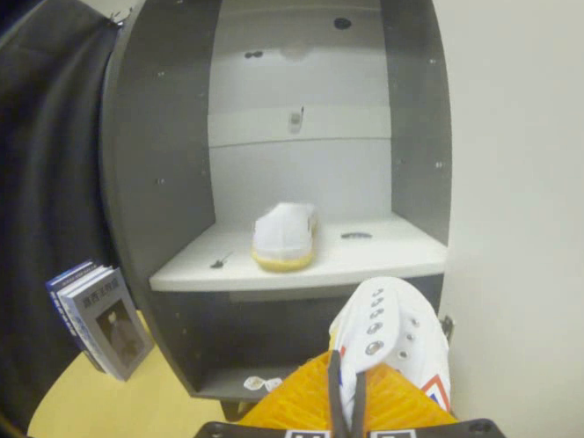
Input: What depth would a depth sensor at the camera report for the light shelf at (386,259)?
Output: 28.7 cm.
Input: From where the camera is, is the surface at (359,164) the more distant one compared to the shoe cabinet at (157,158)?
Output: Yes.
Input: the depth at the surface at (260,256)?
Output: 27.0 cm.
Input: The surface at (346,66) from the surface at (244,135), distance?
Output: 24.7 cm.
Input: Could you check if the surface at (193,284) is closer to the camera than 15 cm?
Output: No.
Input: Along the viewing direction, how far away is the surface at (518,367)?
Output: 14.2 cm.
Input: Give me the range from the camera to the surface at (300,323).
Output: 46.2 cm.
